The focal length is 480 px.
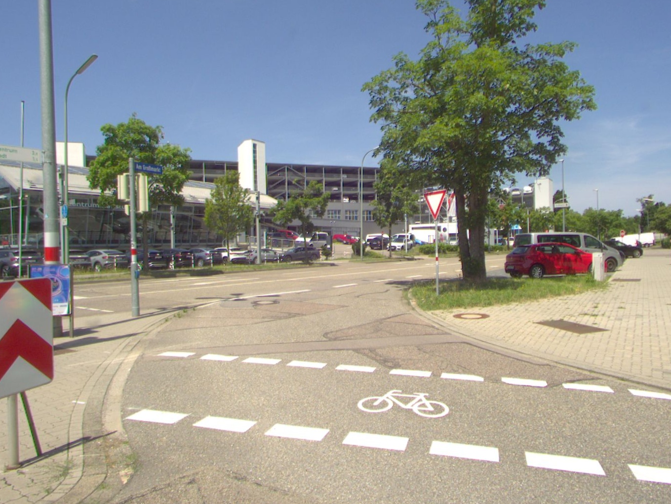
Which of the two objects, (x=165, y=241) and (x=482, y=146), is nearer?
(x=482, y=146)

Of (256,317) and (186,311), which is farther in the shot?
(186,311)

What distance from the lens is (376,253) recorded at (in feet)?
164

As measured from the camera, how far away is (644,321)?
9166 mm

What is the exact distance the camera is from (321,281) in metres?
21.9

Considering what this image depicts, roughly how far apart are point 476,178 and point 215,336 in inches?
355

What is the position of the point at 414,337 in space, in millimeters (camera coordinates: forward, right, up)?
(8443, 1374, -1422)

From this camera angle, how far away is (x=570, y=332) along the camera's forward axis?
8.53 meters

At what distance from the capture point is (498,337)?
8.48 meters

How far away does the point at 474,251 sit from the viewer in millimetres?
15401

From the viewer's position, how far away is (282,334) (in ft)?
28.7

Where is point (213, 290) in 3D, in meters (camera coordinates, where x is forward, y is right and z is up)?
(17.82, -4.48, -1.35)

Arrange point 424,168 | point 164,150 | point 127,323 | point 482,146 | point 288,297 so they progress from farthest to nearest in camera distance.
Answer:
point 164,150 > point 424,168 > point 288,297 > point 482,146 > point 127,323

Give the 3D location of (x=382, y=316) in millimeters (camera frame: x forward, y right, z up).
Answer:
(11140, 1083, -1421)

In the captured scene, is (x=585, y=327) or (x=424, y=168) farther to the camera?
(x=424, y=168)

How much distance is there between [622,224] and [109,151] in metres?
68.7

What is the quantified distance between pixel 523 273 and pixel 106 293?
15741 millimetres

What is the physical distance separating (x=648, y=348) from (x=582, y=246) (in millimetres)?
16826

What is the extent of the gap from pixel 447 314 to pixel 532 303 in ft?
8.57

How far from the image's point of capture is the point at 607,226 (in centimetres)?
7089

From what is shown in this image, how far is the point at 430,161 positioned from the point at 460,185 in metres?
1.69

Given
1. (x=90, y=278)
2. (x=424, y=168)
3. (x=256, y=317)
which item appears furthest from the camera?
(x=90, y=278)

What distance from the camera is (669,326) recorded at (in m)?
8.57
